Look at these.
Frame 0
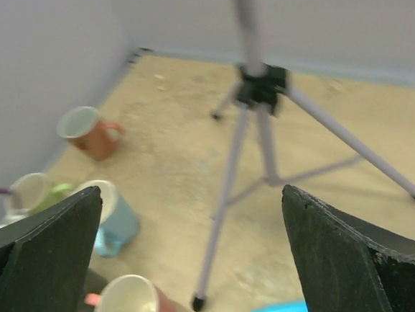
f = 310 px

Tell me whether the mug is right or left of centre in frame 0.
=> left
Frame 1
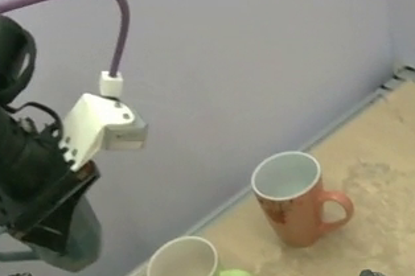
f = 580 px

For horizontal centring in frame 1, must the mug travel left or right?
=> left
